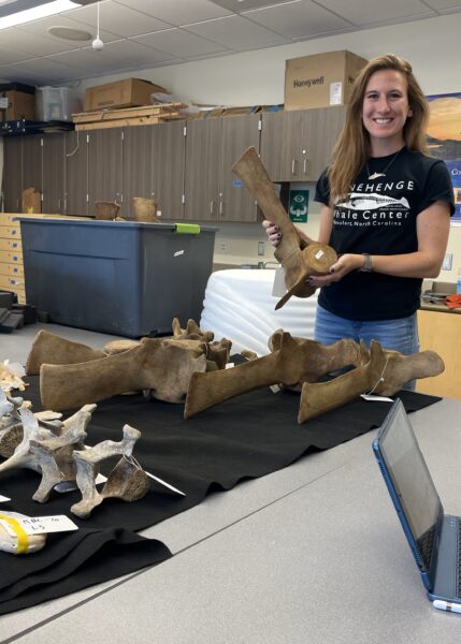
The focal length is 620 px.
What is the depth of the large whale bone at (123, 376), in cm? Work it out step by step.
Opposite edges: (39, 380), (206, 367)
True size ≈ 27.6 cm
Size in the image = √((206 - 39)² + (380 - 367)²) = 168 px
Depth = focal length · true size / size in the image = 620 · 27.6 / 168 = 101.9 cm
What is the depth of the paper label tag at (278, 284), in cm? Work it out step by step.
Opposite edges: (282, 267), (277, 298)
True size ≈ 6.6 cm
Size in the image = √((282 - 277)² + (298 - 267)²) = 31 px
Depth = focal length · true size / size in the image = 620 · 6.6 / 31 = 132.0 cm
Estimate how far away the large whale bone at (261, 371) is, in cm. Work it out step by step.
Opposite edges: (186, 394), (359, 346)
True size ≈ 31.7 cm
Size in the image = √((359 - 186)² + (394 - 346)²) = 180 px
Depth = focal length · true size / size in the image = 620 · 31.7 / 180 = 109.2 cm
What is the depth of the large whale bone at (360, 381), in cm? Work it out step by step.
Opposite edges: (299, 404), (442, 360)
True size ≈ 28.2 cm
Size in the image = √((442 - 299)² + (404 - 360)²) = 150 px
Depth = focal length · true size / size in the image = 620 · 28.2 / 150 = 116.6 cm
